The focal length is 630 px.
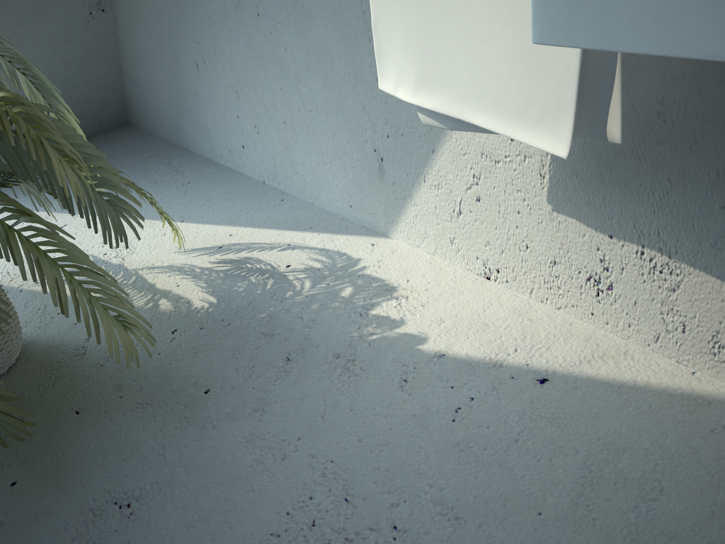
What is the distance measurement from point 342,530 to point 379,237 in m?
0.90

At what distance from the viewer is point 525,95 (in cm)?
88

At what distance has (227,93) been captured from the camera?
81.3 inches

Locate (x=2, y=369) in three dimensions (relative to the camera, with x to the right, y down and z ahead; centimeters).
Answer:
(-84, 23, 146)

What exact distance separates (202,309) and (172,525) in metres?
0.63

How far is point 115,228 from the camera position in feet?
4.32

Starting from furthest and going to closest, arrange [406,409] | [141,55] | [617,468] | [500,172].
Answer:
[141,55]
[500,172]
[406,409]
[617,468]

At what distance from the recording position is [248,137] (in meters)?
2.10

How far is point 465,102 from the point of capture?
0.98 metres

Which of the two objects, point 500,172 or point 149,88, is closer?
point 500,172

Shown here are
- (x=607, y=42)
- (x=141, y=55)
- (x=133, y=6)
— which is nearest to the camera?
(x=607, y=42)

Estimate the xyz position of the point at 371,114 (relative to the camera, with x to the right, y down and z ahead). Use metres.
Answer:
(0.02, -0.38, 1.52)

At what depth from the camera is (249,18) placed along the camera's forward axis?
1.74 meters

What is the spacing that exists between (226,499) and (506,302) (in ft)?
2.35

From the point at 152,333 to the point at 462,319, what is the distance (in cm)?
75

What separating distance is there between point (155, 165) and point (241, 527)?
71.1 inches

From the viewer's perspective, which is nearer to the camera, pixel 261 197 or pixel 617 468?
pixel 617 468

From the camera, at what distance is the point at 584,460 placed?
3.35ft

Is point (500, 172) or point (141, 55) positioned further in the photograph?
point (141, 55)

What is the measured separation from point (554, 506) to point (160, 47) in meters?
2.07

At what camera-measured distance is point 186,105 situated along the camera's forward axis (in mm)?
2382

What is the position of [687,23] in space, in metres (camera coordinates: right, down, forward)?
(0.25, -0.19, 0.49)

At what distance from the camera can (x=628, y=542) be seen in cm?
89
